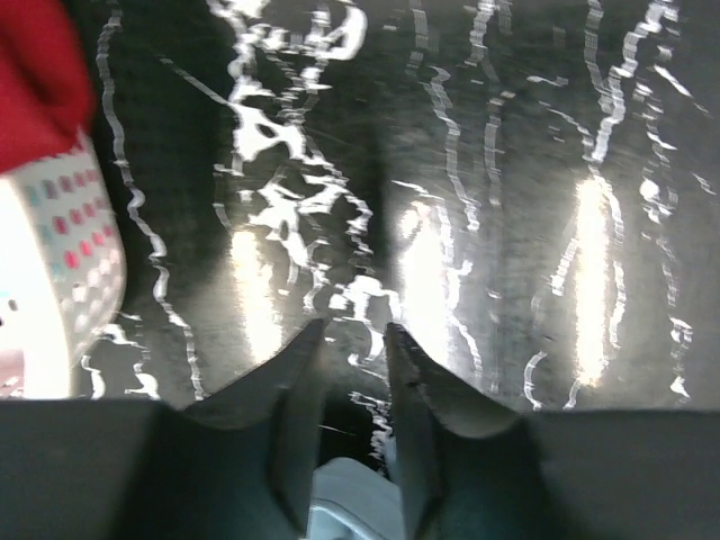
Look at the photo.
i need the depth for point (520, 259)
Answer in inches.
approximately 7.9 inches
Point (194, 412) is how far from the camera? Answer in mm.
approximately 72 millimeters
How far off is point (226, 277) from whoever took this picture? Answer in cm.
approximately 20.2 centimeters
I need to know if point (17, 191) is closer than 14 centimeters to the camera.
yes
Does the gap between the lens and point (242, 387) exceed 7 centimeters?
yes
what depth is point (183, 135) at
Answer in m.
approximately 0.184 meters
